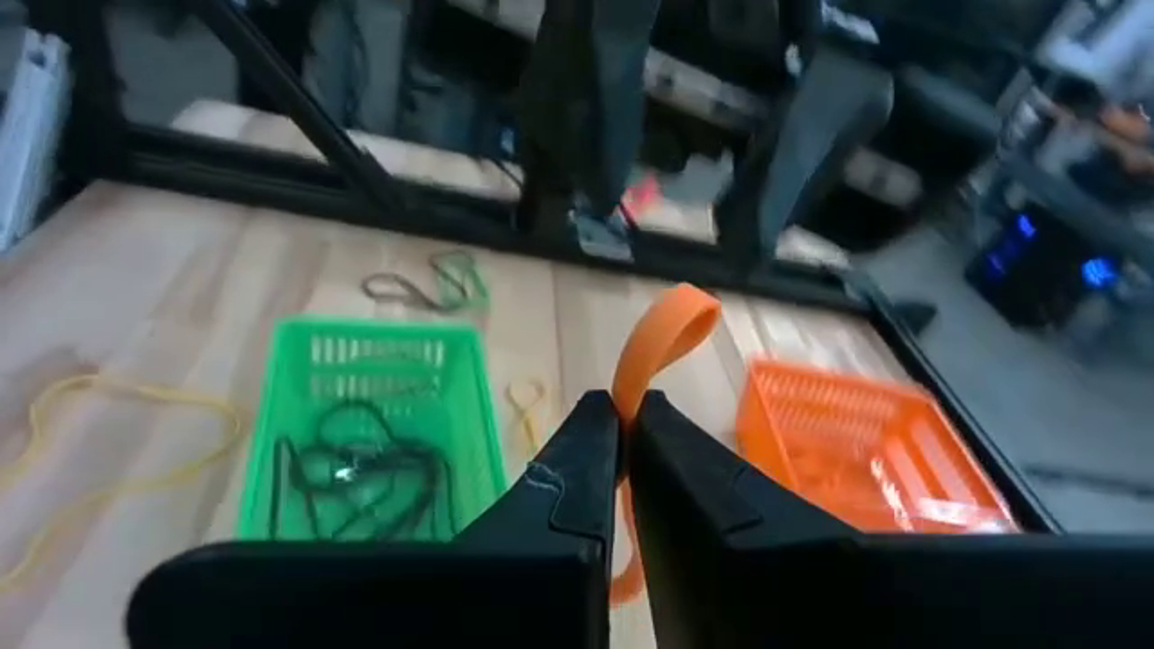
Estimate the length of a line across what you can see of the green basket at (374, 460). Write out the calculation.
Physical span ~ 11.3 cm
Edge pixels: (256, 427), (499, 439)
Apparent span = sqrt((499 - 256)**2 + (439 - 427)**2) = 243 px
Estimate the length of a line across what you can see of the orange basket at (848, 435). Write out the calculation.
Physical span ~ 15.9 cm
Edge pixels: (739, 429), (988, 479)
Apparent span = sqrt((988 - 739)**2 + (479 - 429)**2) = 254 px
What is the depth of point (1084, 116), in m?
2.89
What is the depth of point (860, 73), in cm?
16.7
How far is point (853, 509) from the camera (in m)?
0.39
